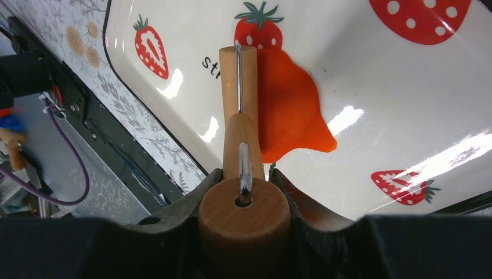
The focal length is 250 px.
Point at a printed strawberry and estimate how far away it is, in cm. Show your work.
Pixel: (149, 46)
Edges: (143, 21), (156, 74)
Span in pixels = √((156 - 143)² + (74 - 21)²) = 55 px
Real span ≈ 5.7 cm
Distance from the camera = focal length · real span / span in pixels = 250 · 5.7 / 55 = 25.9 cm
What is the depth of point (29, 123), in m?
0.585
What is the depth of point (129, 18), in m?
0.275
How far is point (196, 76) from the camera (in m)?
0.261
